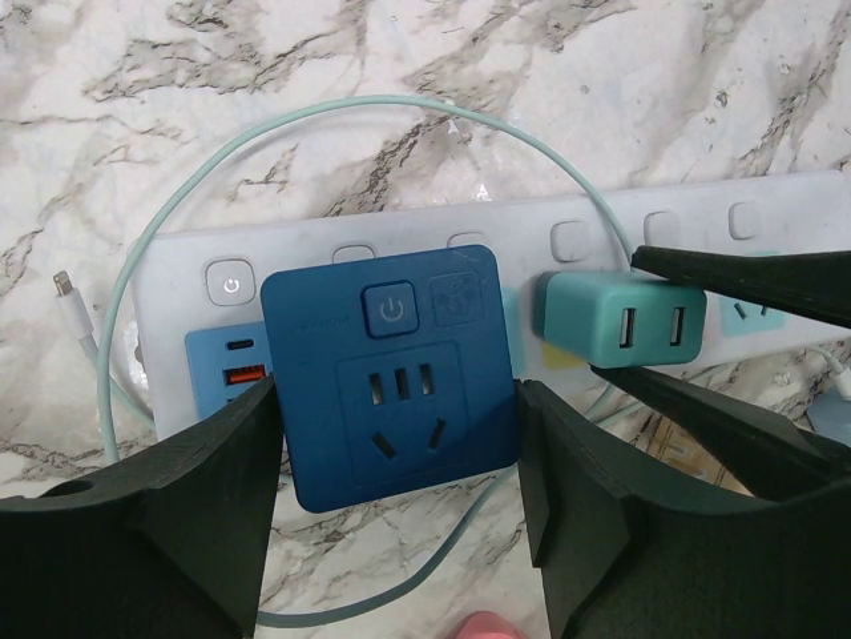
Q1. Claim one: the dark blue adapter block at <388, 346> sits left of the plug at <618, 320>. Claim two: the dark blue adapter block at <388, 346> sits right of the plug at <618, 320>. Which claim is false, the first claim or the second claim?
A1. the second claim

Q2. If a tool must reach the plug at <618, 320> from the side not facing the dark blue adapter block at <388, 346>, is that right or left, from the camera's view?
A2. right

